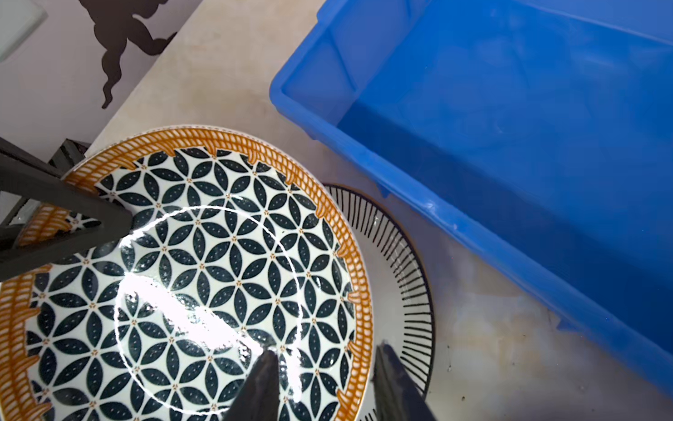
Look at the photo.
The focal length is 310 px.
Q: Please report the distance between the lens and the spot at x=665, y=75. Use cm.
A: about 23.7 centimetres
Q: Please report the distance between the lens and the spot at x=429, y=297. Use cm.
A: about 21.3 centimetres
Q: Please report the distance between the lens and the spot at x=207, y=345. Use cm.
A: about 19.2 centimetres
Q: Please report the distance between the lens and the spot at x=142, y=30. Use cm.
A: about 49.3 centimetres
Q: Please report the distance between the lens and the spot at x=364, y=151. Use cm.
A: about 20.2 centimetres
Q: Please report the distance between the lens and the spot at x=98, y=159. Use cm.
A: about 16.5 centimetres
